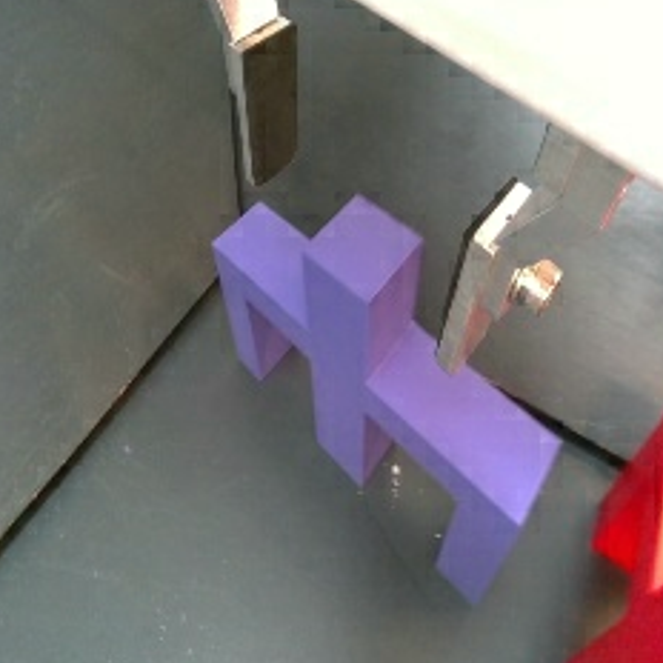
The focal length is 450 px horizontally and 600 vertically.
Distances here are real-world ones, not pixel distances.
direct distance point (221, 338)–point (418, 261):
15 centimetres
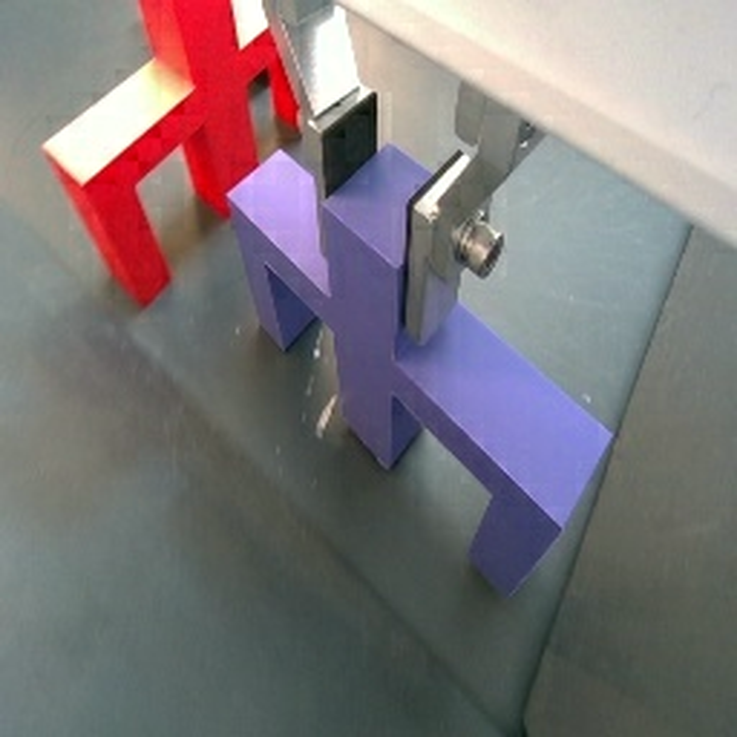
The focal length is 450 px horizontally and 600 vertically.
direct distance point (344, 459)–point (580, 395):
12 centimetres
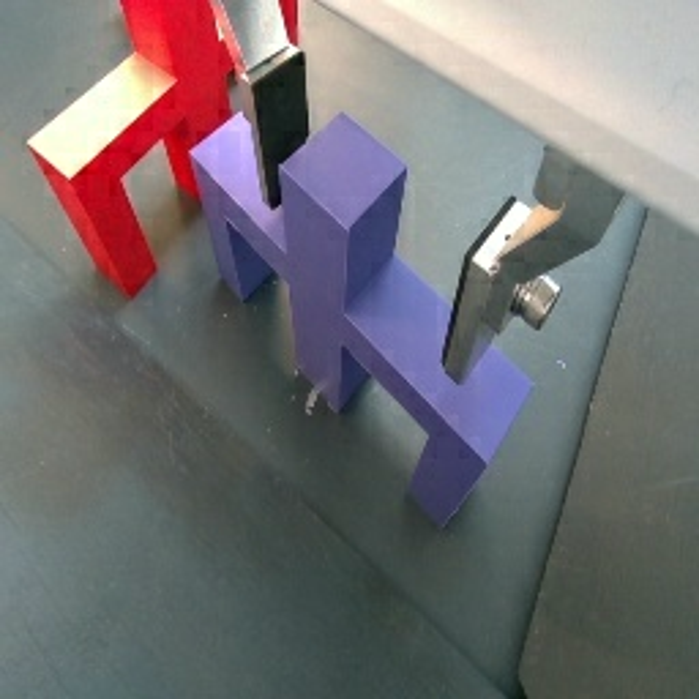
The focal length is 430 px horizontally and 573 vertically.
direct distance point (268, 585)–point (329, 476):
6 centimetres
